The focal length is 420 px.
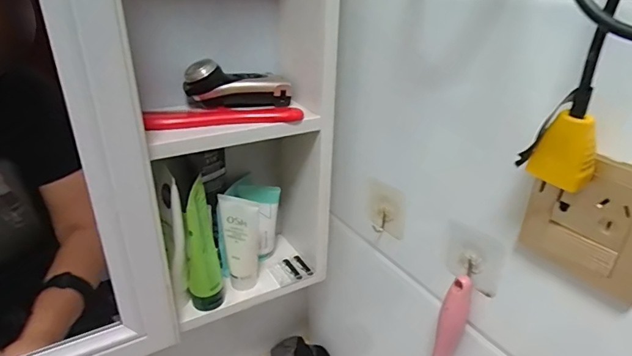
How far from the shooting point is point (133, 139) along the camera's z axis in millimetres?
346

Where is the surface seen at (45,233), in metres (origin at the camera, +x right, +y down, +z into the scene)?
(-0.441, 0.090, 0.692)

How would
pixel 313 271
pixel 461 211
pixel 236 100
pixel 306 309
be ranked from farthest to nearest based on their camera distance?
pixel 306 309
pixel 313 271
pixel 236 100
pixel 461 211

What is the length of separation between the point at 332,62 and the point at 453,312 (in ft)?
0.89

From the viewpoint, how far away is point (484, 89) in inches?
13.65

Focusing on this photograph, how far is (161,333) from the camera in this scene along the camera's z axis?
431mm

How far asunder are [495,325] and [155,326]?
327 millimetres

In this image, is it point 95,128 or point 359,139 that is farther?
point 359,139

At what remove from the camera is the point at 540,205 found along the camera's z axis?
315mm

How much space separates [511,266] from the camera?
0.36 metres

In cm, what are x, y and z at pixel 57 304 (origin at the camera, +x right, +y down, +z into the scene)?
(-38.0, 18.7, 62.5)

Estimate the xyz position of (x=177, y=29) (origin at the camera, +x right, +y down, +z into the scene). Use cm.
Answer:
(-13.4, -14.4, 41.2)

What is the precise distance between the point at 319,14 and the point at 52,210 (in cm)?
56.3

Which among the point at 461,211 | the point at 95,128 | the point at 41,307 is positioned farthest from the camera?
the point at 41,307

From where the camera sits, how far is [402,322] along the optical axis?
774 mm

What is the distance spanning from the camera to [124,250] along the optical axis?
388mm

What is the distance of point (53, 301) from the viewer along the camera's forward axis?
0.62 metres

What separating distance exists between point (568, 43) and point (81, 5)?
1.134 ft

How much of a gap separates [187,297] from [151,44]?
27.8cm

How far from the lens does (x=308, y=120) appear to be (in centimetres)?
44.6

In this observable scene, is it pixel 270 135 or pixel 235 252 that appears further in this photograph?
pixel 235 252

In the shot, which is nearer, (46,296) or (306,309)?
(46,296)

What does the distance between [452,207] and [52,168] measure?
0.60m
